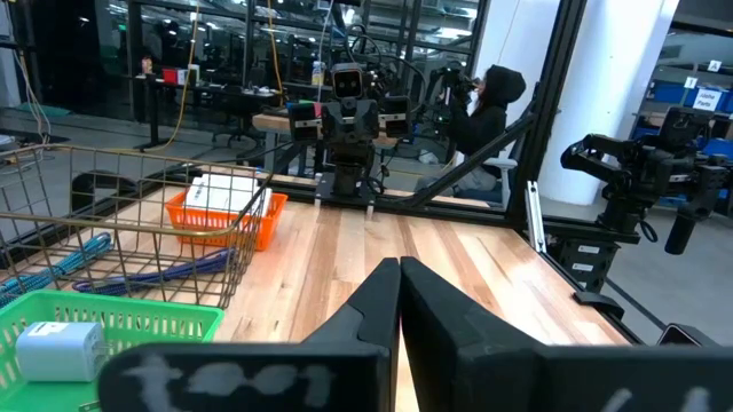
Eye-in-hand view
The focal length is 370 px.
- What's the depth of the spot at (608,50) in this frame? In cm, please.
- The z-distance from the camera to the spot at (608,50) is 327.6 centimeters.
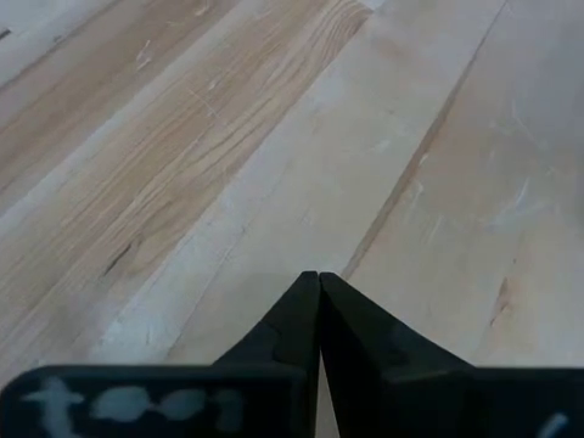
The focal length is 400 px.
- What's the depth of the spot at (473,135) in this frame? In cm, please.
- The z-distance from the camera to the spot at (473,135) is 13.9 centimeters.
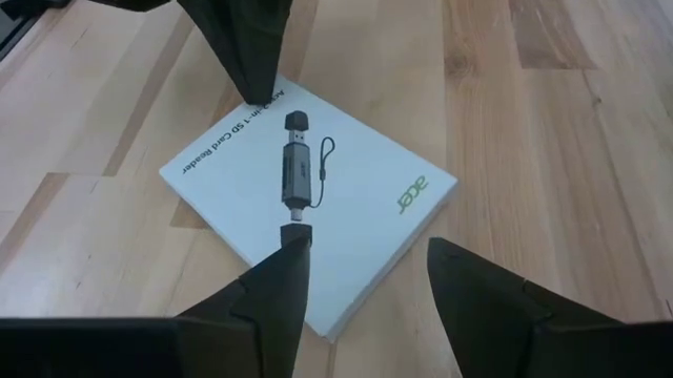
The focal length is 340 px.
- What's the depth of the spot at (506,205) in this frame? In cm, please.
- The z-distance from the camera to the spot at (506,205) is 15.4 centimeters.
